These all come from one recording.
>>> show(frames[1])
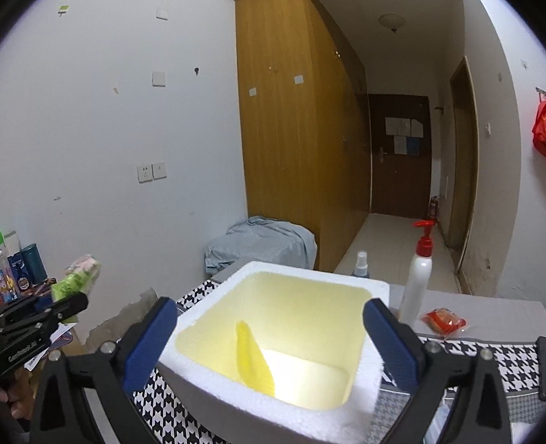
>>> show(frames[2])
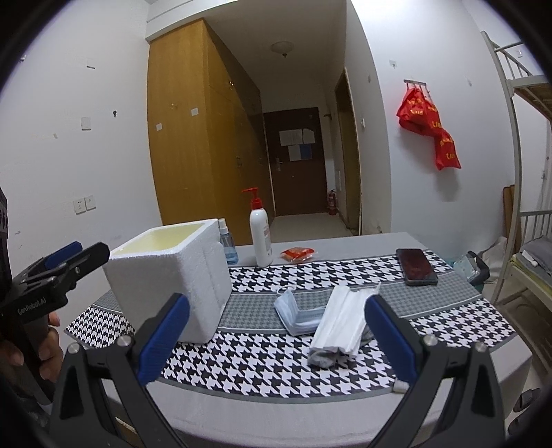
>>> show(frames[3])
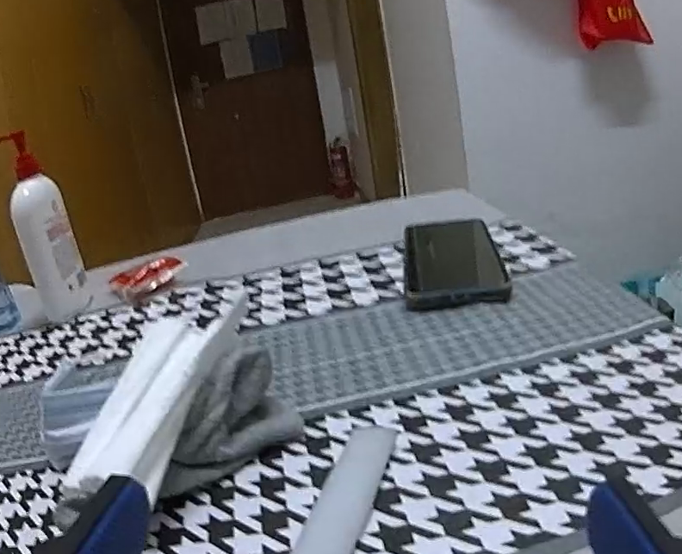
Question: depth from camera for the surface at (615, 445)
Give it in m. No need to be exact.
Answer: 0.2

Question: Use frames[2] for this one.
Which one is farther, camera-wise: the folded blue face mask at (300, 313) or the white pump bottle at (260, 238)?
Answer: white pump bottle

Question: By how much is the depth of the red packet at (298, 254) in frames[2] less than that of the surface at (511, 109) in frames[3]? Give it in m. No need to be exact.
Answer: 0.8

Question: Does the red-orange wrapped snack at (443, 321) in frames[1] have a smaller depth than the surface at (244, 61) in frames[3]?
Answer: Yes

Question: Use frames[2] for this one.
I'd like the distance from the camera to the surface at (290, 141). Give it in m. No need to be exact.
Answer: 3.7

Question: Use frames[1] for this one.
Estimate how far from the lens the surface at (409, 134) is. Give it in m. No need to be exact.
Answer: 2.9

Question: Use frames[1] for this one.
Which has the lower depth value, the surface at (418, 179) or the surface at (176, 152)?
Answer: surface at (176, 152)

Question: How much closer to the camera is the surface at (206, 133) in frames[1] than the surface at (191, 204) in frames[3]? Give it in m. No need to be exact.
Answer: 2.4

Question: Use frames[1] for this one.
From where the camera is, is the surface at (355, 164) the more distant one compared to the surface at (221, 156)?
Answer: Yes

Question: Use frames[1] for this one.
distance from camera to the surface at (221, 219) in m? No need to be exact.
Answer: 1.5

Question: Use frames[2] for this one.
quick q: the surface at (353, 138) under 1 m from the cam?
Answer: No

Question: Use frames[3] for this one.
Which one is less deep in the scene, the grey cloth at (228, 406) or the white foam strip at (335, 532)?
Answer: white foam strip

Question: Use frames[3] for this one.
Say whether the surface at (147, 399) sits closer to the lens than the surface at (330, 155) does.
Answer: Yes

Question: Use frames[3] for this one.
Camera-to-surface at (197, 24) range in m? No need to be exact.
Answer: 3.5

